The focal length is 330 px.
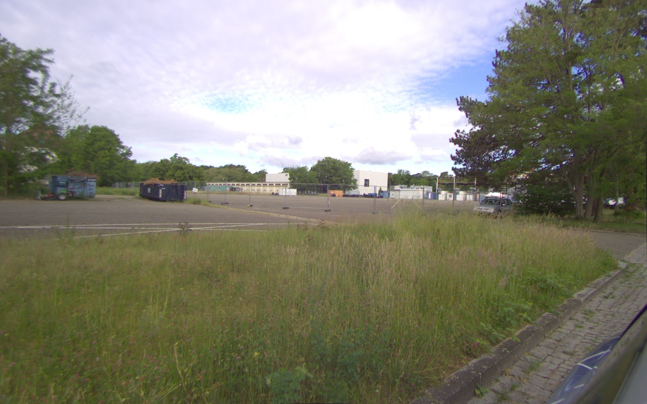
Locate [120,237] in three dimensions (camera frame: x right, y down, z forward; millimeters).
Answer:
(-4151, 794, 6993)

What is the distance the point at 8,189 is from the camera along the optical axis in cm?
2207

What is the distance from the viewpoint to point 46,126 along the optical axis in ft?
68.7

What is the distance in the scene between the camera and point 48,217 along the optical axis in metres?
11.0

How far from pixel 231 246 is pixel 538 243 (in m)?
5.77

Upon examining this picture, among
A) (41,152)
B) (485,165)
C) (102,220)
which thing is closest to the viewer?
(102,220)

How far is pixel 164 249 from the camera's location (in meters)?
5.58

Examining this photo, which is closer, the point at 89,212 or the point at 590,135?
the point at 89,212

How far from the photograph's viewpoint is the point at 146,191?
32.4 metres

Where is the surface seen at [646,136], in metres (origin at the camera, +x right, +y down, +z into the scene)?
(15.33, -2.76, 15.65)

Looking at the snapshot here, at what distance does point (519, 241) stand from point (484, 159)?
78.2 ft

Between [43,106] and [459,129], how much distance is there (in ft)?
100

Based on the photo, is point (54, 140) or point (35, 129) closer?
point (35, 129)

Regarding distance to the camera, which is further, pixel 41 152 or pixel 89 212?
pixel 41 152

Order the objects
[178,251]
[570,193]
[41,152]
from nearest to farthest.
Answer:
[178,251] < [570,193] < [41,152]

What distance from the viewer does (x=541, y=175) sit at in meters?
21.8

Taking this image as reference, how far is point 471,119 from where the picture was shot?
24525mm

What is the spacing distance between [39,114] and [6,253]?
2184cm

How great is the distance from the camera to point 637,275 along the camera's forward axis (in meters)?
7.25

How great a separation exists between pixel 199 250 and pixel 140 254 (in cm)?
89

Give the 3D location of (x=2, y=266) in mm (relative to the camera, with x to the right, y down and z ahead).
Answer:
(-3905, 814, 4125)

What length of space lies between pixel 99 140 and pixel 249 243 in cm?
7475

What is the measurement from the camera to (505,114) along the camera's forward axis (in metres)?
22.6
